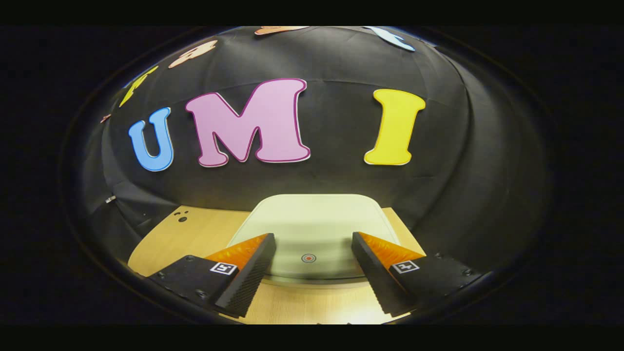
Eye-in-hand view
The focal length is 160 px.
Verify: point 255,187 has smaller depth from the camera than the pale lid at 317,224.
No

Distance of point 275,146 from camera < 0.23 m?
No

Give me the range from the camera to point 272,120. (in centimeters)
It's 36.5 cm away.

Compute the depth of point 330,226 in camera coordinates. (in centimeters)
I'd estimate 20.2 cm.

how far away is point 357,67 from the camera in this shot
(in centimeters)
Around 28.1 cm.

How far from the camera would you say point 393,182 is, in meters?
I'd estimate 0.507 m.

